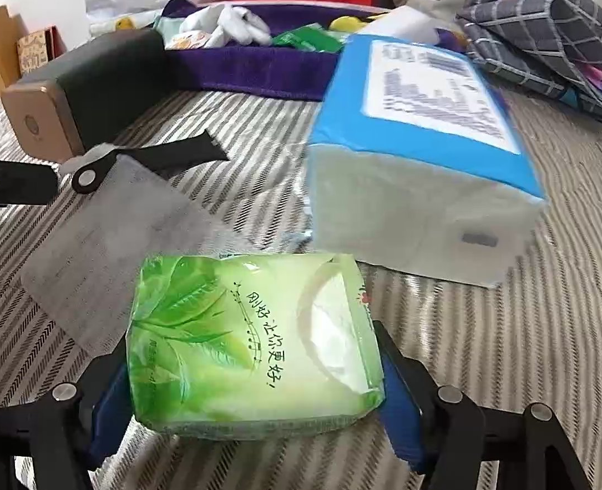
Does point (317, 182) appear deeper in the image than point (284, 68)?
No
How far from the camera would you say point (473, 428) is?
Approximately 64 millimetres
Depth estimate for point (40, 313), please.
Approximately 124 millimetres
